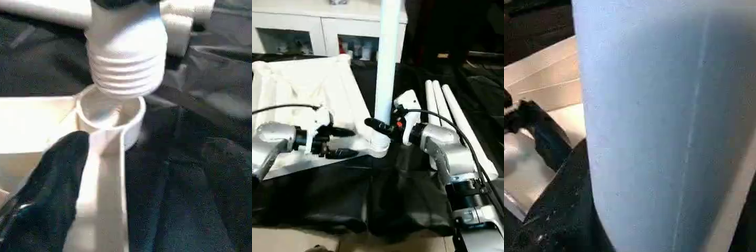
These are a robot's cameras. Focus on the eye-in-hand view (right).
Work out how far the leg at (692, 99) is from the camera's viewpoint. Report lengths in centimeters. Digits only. 4.7
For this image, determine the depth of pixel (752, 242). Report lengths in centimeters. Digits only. 6.9
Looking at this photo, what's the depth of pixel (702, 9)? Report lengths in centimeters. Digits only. 4.1
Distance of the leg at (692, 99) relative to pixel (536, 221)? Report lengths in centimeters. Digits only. 4.7
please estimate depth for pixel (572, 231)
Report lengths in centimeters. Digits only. 6.3
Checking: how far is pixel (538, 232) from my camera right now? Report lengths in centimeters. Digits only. 6.1
